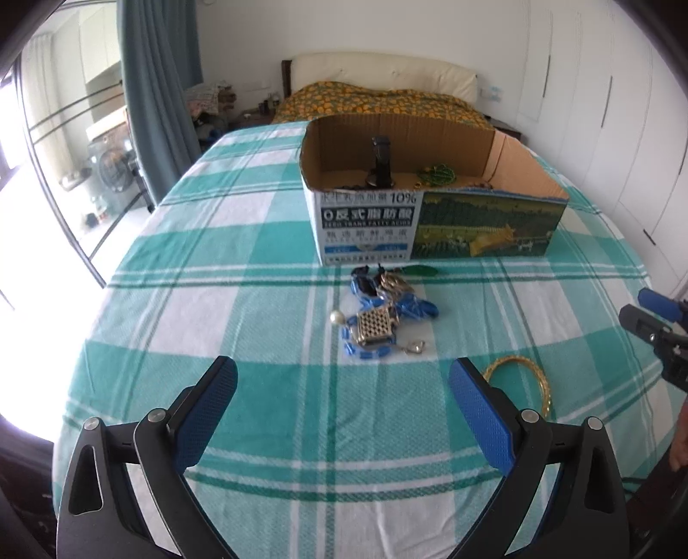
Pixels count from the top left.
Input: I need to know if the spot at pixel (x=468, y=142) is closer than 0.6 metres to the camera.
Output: Yes.
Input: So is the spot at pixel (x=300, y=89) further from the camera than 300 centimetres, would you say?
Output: No.
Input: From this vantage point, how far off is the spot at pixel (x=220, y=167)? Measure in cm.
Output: 43.5 centimetres.
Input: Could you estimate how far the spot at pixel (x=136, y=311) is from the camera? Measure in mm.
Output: 216 millimetres.
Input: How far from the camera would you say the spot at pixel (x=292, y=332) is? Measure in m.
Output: 0.205 metres.
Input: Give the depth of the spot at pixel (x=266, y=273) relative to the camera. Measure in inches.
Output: 9.8 inches.
